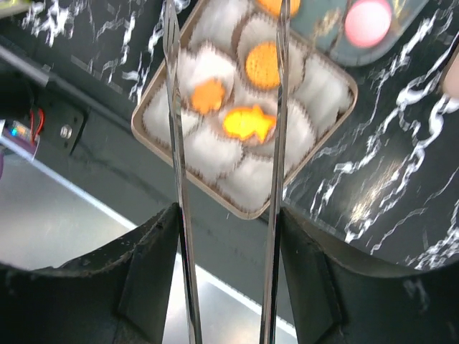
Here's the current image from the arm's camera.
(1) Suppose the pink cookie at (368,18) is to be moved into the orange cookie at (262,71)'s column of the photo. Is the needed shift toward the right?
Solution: no
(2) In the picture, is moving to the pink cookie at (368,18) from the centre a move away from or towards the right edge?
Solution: towards
